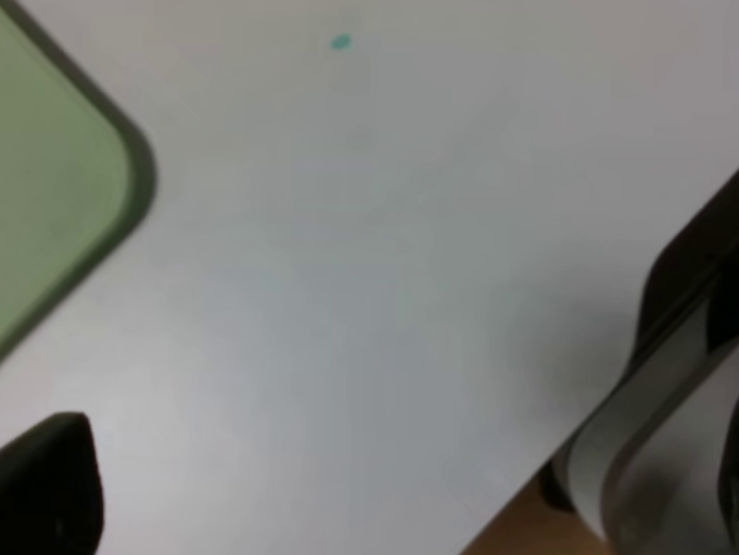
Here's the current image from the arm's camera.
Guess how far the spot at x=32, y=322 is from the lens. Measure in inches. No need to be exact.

14 in

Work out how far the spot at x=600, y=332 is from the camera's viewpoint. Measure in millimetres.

324 mm

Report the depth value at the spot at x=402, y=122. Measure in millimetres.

337 mm

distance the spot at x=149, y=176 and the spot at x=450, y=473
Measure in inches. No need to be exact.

7 in

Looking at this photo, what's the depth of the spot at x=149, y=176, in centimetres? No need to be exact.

35 cm

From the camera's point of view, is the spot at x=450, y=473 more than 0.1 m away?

yes

